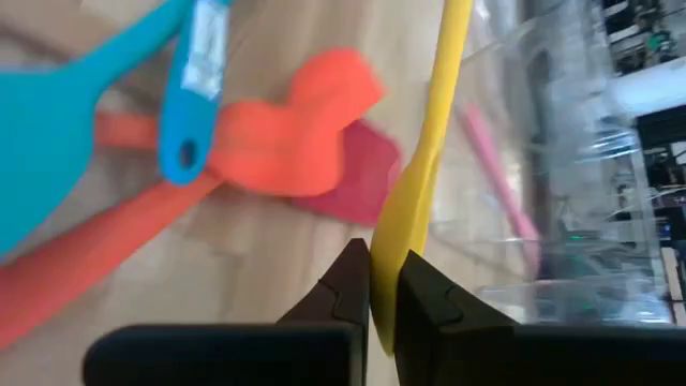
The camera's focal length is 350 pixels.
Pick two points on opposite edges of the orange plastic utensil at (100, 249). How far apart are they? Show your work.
True span ≈ 1.7 cm
Edge pixels: (83, 223), (113, 268)
Span in pixels = √((113 - 83)² + (268 - 223)²) = 54 px
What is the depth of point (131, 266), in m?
0.120
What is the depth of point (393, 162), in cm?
22.8
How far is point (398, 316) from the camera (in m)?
0.081
